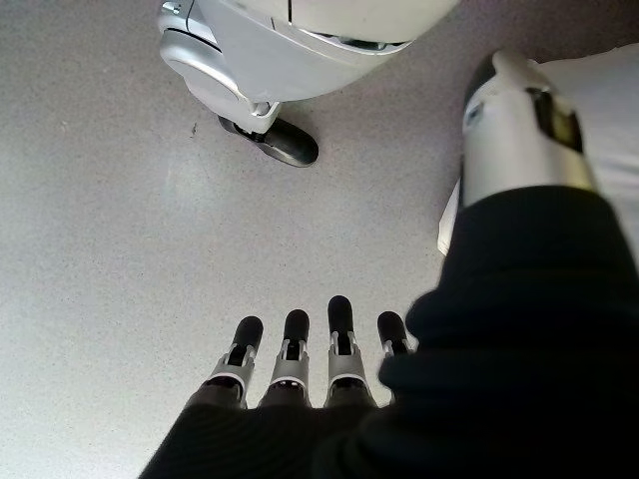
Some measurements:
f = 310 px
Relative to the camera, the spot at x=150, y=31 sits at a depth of 52.6 centimetres.
